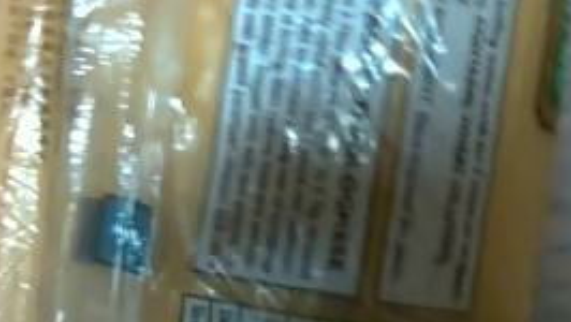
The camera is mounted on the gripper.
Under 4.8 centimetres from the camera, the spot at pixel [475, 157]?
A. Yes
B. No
B
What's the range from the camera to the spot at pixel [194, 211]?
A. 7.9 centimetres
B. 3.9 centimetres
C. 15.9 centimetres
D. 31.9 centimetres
A
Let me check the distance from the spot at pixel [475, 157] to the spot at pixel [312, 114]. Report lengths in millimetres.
19 millimetres
